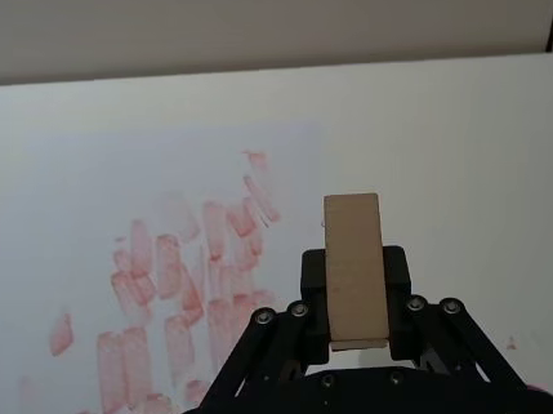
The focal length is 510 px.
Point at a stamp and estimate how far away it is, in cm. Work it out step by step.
Position in the image: (355, 268)
Endpoints: (350, 194), (360, 348)
Size in the image = √((360 − 350)² + (348 − 194)²) = 154 px
Real size ≈ 4.8 cm
Depth = focal length × real size ÷ size in the image = 510 × 4.8 ÷ 154 = 15.9 cm
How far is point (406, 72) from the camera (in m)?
0.375
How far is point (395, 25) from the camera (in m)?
0.368
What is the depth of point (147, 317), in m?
0.277
